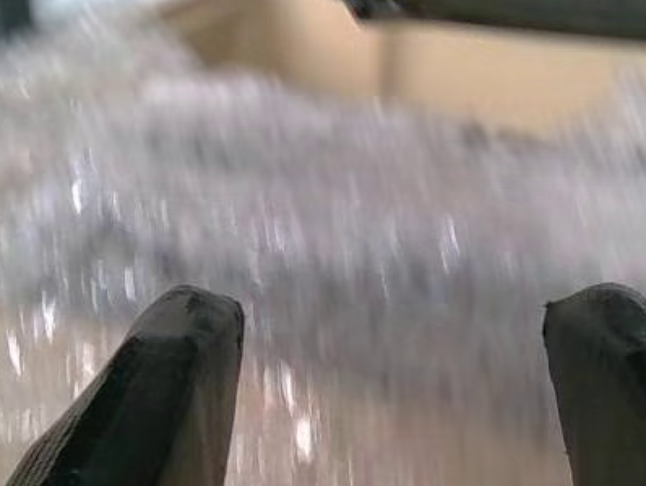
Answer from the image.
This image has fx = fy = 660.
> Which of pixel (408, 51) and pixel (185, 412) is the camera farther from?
Pixel (408, 51)
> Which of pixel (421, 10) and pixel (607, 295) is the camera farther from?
Pixel (421, 10)
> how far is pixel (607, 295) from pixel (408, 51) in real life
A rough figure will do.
35 centimeters
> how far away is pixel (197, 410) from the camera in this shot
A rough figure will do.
7 centimeters
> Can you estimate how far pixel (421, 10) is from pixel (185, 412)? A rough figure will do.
39 centimeters
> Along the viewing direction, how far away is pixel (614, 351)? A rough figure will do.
7 centimeters
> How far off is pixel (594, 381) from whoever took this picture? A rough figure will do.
8 centimeters
